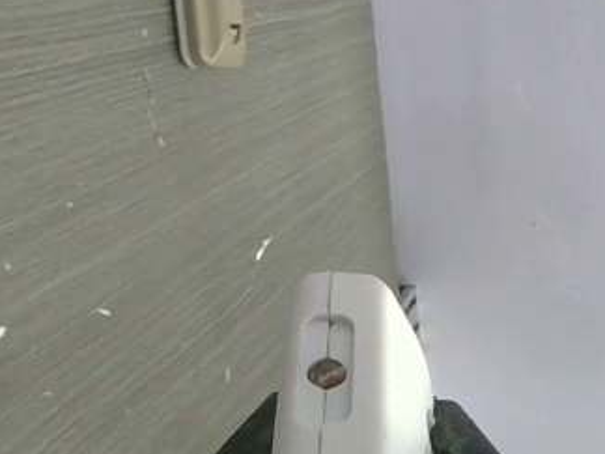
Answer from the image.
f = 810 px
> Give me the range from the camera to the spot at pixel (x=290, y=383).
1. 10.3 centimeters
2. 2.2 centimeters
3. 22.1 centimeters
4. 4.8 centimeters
1. 10.3 centimeters
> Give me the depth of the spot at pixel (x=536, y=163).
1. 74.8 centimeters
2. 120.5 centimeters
1. 74.8 centimeters
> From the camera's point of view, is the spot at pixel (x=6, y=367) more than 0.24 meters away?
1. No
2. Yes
2. Yes
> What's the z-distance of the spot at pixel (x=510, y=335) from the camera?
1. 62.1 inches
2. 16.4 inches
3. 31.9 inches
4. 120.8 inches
3. 31.9 inches
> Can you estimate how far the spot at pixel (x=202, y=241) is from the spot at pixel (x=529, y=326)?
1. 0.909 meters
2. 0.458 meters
2. 0.458 meters
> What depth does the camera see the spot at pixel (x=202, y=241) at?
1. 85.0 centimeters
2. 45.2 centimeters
2. 45.2 centimeters
